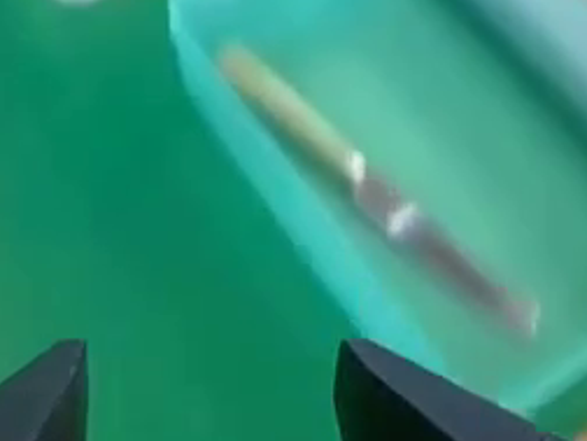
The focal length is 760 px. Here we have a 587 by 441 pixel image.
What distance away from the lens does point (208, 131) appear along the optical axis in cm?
42.3

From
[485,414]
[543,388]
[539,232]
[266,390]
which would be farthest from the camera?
[539,232]

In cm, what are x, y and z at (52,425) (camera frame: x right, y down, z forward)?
(-2.5, 2.1, 7.6)

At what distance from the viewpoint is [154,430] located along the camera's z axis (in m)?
0.35

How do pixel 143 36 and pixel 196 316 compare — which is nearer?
pixel 196 316

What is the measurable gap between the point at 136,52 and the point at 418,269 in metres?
0.20

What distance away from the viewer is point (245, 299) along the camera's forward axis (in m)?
0.39

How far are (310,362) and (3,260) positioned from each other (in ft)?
0.54

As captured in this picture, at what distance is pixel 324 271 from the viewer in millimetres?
388

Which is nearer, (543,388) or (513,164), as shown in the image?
(543,388)

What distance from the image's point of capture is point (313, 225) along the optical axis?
375mm

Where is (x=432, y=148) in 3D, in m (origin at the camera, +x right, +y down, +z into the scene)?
(0.073, -0.039, 0.433)

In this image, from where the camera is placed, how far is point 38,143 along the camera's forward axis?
405mm

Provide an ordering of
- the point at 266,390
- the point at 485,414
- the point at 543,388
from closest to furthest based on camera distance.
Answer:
the point at 485,414
the point at 543,388
the point at 266,390

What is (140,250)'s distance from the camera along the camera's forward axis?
389mm

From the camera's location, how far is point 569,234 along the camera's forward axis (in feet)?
1.38

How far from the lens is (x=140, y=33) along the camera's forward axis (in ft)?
1.45

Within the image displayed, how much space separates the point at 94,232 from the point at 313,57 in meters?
0.16

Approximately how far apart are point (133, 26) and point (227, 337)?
7.67 inches

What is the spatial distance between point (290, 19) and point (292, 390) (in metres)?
0.22

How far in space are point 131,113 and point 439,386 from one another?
35.5 centimetres

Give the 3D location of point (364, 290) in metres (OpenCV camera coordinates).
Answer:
(0.031, 0.032, 0.359)

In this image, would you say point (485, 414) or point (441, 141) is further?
point (441, 141)
